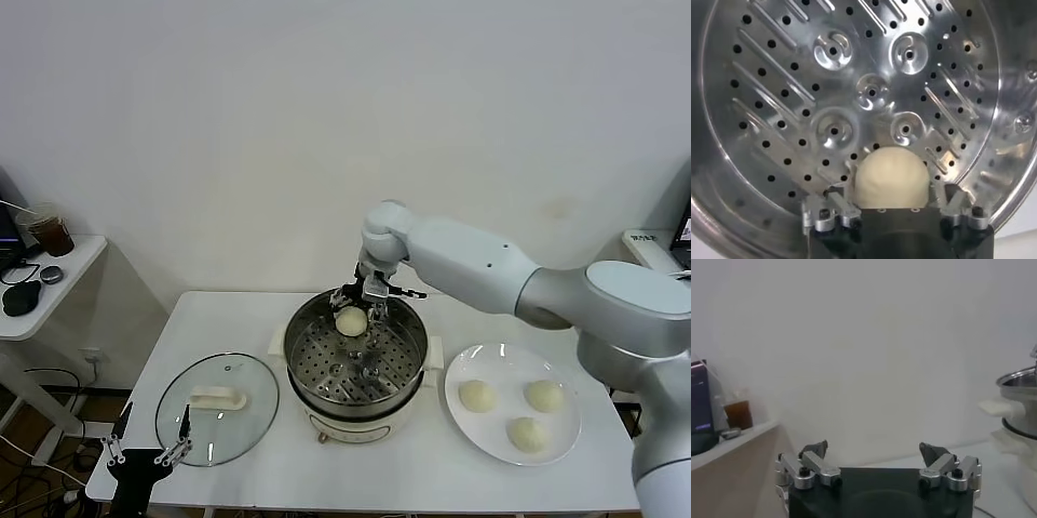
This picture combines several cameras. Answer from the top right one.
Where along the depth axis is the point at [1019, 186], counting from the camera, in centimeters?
18.7 centimeters
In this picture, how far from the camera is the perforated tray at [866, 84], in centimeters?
22.3 centimeters
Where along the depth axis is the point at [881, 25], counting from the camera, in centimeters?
21.1 centimeters
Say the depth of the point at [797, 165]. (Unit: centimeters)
22.7 centimeters
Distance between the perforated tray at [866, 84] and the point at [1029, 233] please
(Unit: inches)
18.3 inches
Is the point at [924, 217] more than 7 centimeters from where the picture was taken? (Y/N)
Y
